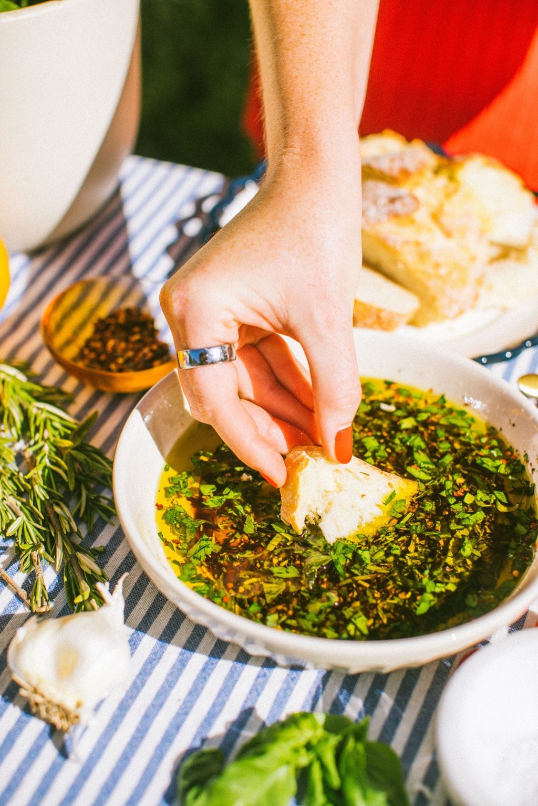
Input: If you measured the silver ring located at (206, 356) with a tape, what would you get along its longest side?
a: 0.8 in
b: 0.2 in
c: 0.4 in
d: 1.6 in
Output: a: 0.8 in
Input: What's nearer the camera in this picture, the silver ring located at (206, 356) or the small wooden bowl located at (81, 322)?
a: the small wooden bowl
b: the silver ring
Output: b: the silver ring
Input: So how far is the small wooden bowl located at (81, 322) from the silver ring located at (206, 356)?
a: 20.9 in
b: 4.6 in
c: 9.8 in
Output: b: 4.6 in
